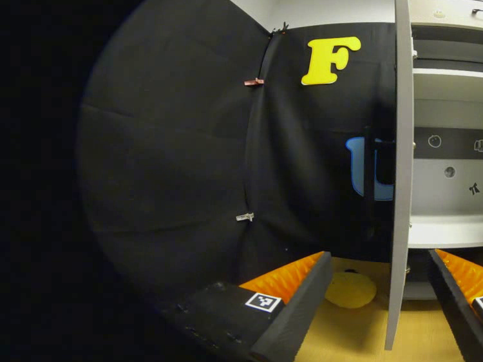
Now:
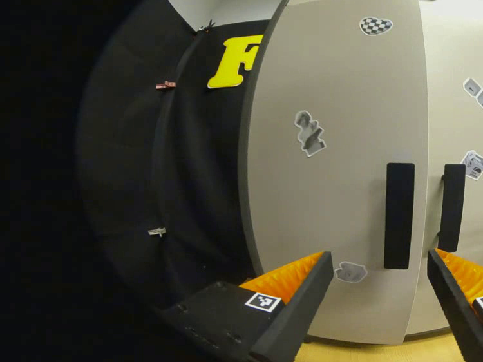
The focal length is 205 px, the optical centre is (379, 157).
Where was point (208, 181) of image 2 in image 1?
[308, 168]
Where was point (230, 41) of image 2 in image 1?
[314, 42]
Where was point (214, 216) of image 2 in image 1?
[311, 199]
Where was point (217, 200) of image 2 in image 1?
[315, 184]
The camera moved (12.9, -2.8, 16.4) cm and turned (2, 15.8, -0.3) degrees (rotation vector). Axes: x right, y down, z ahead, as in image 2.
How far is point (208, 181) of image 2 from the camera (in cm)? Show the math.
Match in image 1: (308, 168)
Lens distortion: too large to triangulate
Depth ~ 62.2 cm
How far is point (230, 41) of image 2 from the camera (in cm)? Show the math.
Match in image 1: (314, 42)
Lens distortion: too large to triangulate
Depth ~ 62.9 cm
